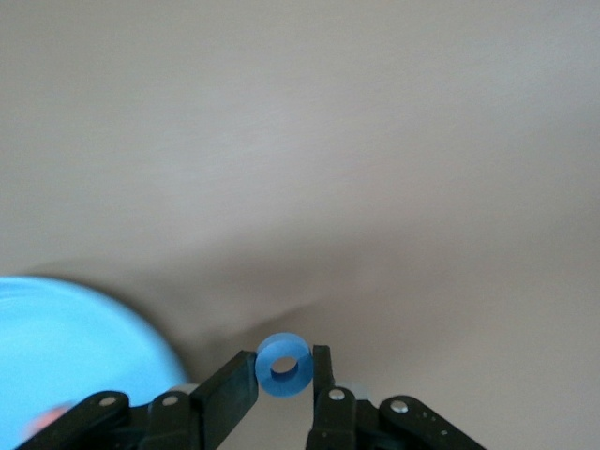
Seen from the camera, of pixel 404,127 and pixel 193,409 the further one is pixel 404,127.
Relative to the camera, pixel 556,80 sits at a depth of 260 mm.
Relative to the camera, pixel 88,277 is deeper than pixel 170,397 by 116 mm.
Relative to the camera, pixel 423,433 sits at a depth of 96 mm.
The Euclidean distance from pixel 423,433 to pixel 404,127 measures 200 mm.
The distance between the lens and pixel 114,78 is 223 mm.
